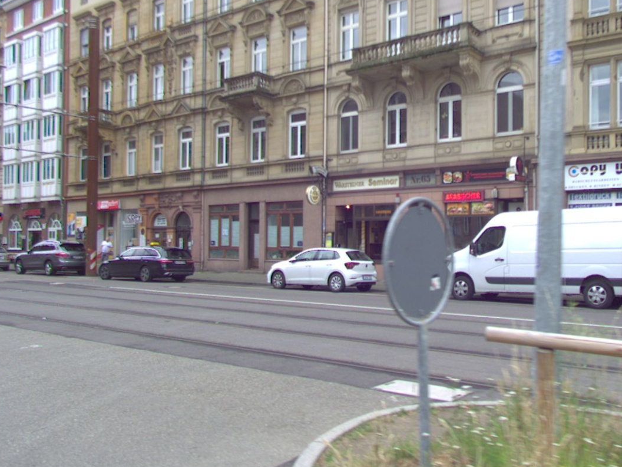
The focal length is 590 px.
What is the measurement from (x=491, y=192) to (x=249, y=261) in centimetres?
1302

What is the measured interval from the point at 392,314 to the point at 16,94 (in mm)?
40449

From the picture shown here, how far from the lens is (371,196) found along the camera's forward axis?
23883 mm

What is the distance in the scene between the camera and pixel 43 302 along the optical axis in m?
15.3

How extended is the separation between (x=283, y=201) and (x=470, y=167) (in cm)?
949

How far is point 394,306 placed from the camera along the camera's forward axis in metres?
13.5

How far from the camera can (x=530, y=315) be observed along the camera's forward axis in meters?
11.6

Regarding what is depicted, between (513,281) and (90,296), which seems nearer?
(513,281)

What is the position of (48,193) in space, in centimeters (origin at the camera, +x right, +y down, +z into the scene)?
(-1696, -254, 4060)

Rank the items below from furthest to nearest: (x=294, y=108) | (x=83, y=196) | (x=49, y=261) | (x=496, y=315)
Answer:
1. (x=83, y=196)
2. (x=49, y=261)
3. (x=294, y=108)
4. (x=496, y=315)

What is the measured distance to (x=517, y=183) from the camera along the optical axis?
64.8ft

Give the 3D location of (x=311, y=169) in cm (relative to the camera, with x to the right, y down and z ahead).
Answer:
(7, -276, 2621)

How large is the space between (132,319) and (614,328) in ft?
28.2

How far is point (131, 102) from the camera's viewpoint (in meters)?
35.9

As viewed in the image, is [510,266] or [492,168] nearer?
[510,266]

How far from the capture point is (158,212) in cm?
3332

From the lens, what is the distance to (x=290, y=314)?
12.0 m

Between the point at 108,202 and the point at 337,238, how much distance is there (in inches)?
691

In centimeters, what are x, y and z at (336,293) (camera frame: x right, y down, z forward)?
(81, 179, 1802)

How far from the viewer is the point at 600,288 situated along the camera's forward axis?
44.0 feet

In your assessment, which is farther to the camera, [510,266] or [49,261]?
[49,261]

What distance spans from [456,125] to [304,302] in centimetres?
1225

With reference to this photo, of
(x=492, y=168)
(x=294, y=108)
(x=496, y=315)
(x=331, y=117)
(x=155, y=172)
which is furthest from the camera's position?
(x=155, y=172)
